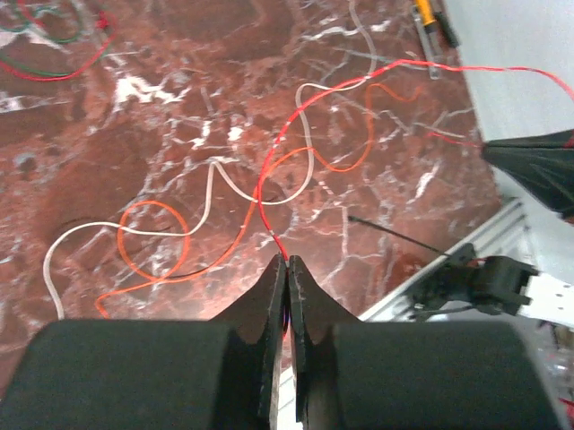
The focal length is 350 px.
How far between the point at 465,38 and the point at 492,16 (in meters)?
0.060

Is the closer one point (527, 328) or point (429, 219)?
point (429, 219)

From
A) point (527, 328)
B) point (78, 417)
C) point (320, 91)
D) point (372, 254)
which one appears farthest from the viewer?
point (527, 328)

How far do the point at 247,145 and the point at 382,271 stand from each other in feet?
0.986

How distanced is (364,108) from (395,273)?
0.279 meters

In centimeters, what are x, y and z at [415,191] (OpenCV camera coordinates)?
(22.7, -4.4, 62.1)

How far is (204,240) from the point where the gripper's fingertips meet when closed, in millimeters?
305

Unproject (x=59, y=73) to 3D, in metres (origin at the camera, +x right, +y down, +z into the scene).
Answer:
(-0.243, -0.153, 0.369)

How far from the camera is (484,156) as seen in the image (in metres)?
0.290

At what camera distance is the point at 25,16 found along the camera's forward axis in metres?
0.357

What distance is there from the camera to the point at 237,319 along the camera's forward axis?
8.0 cm

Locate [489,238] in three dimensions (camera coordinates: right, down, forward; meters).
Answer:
(0.418, 0.047, 0.723)

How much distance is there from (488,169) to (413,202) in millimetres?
236

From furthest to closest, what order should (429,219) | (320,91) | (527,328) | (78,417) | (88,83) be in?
1. (527,328)
2. (429,219)
3. (320,91)
4. (88,83)
5. (78,417)

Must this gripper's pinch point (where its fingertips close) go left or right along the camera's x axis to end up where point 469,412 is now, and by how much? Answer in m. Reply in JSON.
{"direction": "right", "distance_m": 0.022}

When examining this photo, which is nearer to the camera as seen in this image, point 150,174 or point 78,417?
point 78,417

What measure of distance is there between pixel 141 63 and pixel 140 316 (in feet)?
0.971

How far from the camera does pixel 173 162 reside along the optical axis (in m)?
0.424

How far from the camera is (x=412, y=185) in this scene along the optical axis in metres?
0.618

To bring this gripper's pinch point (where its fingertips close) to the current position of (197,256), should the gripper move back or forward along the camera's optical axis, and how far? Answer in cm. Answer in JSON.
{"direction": "forward", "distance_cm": 28.4}

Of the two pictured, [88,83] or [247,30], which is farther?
[247,30]

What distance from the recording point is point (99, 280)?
1.252 feet

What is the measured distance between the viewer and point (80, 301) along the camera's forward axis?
0.372 m

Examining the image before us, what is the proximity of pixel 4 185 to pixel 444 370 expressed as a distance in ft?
1.420

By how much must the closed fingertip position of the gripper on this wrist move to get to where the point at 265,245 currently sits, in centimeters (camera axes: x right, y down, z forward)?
(-2.5, 2.2, 32.8)

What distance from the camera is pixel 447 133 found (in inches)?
26.32

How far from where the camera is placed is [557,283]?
1.624 ft
